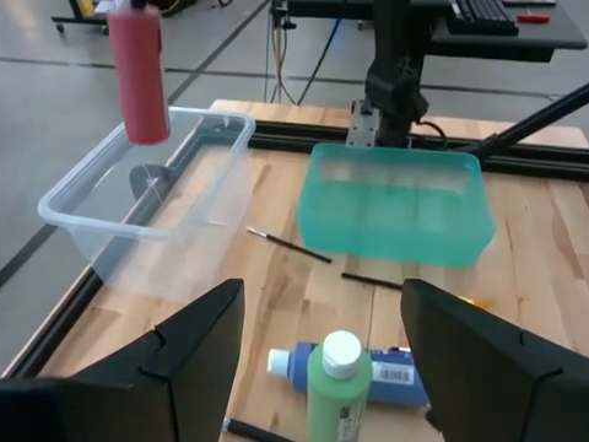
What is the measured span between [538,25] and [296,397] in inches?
43.52

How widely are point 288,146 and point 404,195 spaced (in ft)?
0.789

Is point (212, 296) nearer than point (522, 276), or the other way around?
point (212, 296)

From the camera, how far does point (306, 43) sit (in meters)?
3.326

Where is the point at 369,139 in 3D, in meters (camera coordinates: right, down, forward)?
(0.138, -0.150, 0.734)

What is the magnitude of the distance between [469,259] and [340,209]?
0.203m

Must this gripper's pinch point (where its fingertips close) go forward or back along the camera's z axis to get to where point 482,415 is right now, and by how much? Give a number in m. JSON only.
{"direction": "back", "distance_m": 0.039}

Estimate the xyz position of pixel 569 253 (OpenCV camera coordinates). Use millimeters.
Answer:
(381, 45, 550)

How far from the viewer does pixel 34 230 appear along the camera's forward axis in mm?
1886

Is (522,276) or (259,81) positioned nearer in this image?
(522,276)

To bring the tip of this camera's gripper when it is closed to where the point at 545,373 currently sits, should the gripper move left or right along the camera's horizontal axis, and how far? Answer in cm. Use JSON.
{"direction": "right", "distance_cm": 2.9}

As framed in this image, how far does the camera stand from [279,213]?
24.83 inches

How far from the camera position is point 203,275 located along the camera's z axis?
0.499 metres

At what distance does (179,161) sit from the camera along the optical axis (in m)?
0.680

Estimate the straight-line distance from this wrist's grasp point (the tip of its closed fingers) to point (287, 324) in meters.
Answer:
0.387

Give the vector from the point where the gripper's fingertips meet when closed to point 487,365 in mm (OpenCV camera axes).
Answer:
(25, 5, -40)

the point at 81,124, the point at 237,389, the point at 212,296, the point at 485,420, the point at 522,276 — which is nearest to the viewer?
the point at 485,420

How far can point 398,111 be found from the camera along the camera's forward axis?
2.118 ft

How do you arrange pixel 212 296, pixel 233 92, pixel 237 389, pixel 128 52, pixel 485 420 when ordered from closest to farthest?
pixel 485 420
pixel 212 296
pixel 128 52
pixel 237 389
pixel 233 92

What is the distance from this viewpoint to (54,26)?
4073mm

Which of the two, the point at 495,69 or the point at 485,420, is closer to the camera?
the point at 485,420

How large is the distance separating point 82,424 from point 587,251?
66.8 centimetres

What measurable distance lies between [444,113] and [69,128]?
2.425m

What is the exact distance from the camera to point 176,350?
65mm

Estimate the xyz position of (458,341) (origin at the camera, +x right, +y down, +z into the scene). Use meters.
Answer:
(0.032, 0.024, 0.078)

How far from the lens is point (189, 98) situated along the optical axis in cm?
282.4

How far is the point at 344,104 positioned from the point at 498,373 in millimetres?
2709
